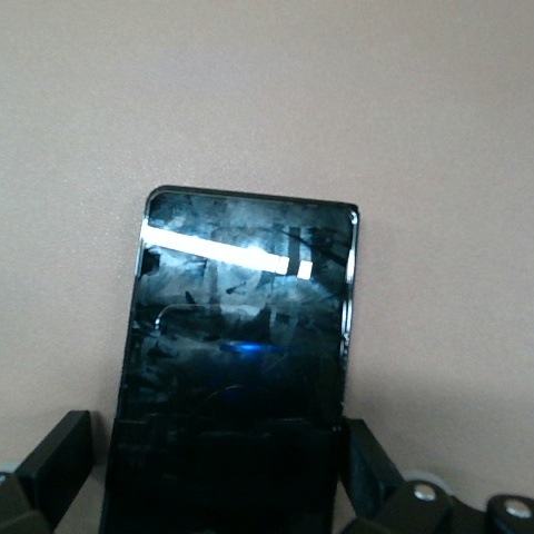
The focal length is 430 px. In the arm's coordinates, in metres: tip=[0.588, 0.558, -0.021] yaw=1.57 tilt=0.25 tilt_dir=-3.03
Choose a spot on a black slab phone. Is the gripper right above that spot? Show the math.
Black slab phone: pixel (236, 356)
Going straight down, the gripper lands at: (222, 425)
Offset right in the picture ≈ 0.008 m
Offset up in the picture ≈ 0.028 m
Picture right, in the arm's axes = (cos(yaw), sin(yaw)) = (cos(1.57), sin(1.57)) = (0.001, 1.000)
Picture up, in the arm's axes = (-sin(yaw), cos(yaw)) = (-1.000, 0.001)
Move = offset right × picture right + offset up × picture up = 0.008 × (0.001, 1.000) + 0.028 × (-1.000, 0.001) = (-0.028, 0.008) m
Goal = tip + move = (0.588, 0.558) + (-0.028, 0.008) = (0.560, 0.566) m
Distance to move = √((-0.028)² + 0.008²) = 0.029 m
Lined up (within 0.02 m)? 0.029 ≥ 0.02, so no
